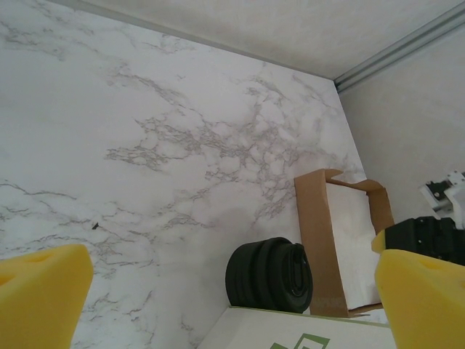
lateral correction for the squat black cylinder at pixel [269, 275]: Right.
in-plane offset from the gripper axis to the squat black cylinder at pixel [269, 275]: 35 millimeters to the right, 159 millimeters down.
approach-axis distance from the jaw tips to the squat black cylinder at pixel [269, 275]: 131 millimeters.
